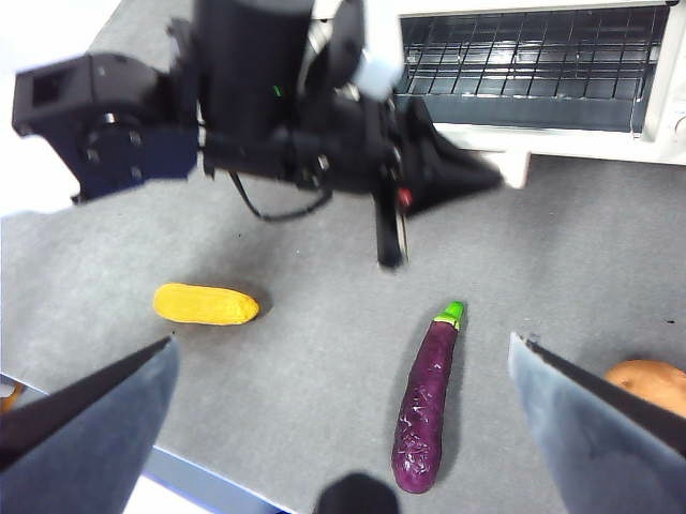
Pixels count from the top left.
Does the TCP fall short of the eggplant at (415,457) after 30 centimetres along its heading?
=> no
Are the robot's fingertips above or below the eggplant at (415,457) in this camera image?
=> above
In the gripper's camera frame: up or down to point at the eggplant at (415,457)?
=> down
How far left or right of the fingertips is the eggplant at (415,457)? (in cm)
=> right: 5.2 centimetres
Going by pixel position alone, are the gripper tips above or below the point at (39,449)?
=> above
